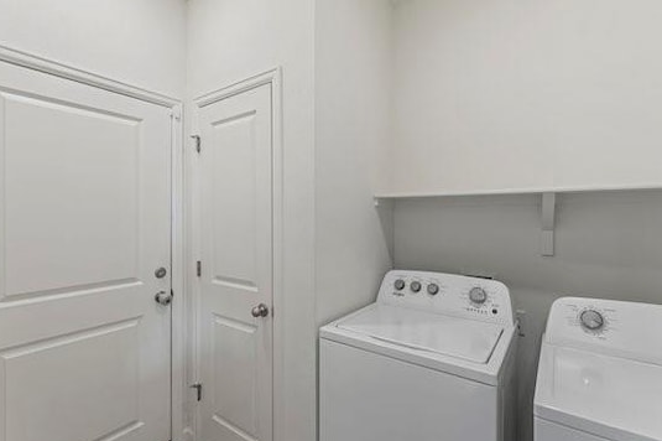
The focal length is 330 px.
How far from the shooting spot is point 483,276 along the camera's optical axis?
5.73ft

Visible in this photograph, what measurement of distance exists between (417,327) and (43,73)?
1935 millimetres

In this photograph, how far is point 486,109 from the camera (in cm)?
174

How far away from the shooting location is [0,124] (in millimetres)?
1303

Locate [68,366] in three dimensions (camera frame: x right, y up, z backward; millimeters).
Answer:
(-1191, -659, -1512)

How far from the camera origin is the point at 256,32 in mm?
1622

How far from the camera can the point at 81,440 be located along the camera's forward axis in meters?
1.55

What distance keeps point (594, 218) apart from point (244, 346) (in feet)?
5.69

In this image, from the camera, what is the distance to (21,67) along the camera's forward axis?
135cm

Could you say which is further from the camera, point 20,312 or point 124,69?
point 124,69

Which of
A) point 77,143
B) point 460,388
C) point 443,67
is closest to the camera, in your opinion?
point 460,388

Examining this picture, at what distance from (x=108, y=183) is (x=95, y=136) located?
0.23 meters

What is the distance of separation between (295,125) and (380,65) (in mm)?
780

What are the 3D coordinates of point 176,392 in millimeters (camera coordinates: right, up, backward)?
(-892, -985, -1931)

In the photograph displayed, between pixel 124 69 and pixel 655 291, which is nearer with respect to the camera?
pixel 655 291

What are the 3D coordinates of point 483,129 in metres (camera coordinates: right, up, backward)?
(0.80, 0.48, -1.76)

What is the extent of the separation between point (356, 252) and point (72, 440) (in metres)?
1.57

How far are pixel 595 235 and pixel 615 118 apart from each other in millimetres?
506

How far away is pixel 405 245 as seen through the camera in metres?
2.02

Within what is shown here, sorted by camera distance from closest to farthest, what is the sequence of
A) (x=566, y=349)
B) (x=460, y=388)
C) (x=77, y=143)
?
(x=460, y=388) < (x=566, y=349) < (x=77, y=143)

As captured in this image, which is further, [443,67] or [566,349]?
[443,67]

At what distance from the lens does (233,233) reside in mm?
1751

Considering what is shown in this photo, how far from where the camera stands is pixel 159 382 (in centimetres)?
185
